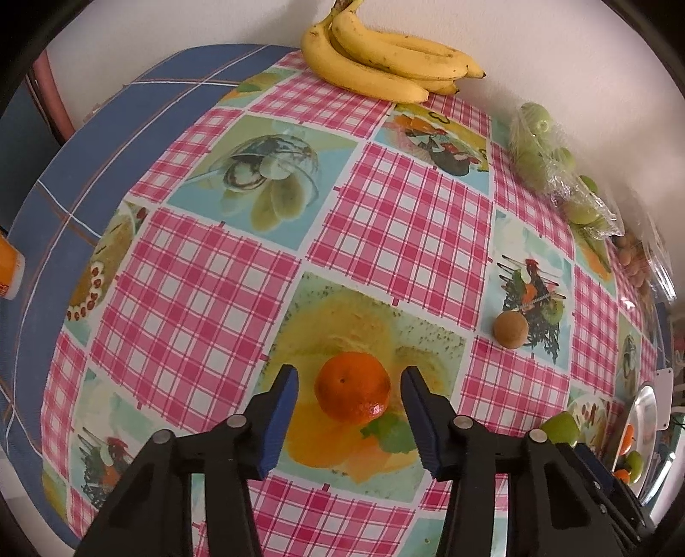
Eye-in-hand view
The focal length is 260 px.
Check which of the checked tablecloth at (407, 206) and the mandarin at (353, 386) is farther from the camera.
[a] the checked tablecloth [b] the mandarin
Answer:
[a] the checked tablecloth
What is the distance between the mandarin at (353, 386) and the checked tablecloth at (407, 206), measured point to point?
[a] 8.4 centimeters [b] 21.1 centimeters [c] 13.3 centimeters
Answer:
[c] 13.3 centimeters
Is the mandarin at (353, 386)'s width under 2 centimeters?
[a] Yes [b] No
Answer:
[b] No
